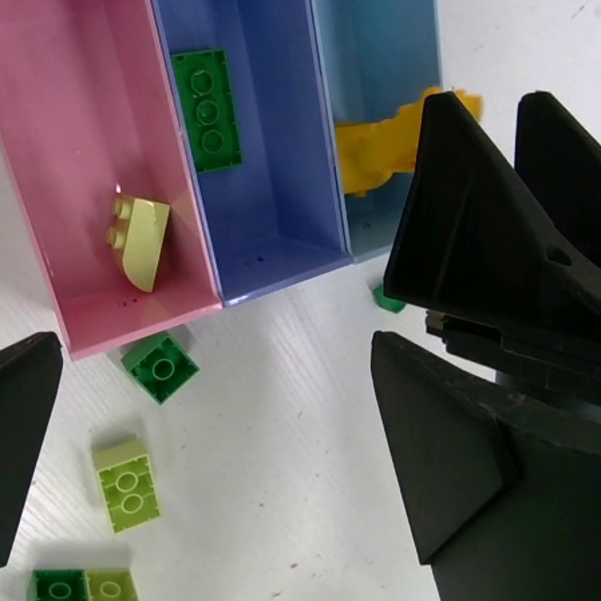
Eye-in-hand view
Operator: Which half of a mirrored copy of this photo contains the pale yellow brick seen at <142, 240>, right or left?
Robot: Right.
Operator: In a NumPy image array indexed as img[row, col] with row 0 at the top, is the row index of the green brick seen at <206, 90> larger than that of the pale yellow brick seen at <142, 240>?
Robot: No.
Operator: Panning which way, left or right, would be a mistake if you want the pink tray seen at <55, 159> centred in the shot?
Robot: Right.
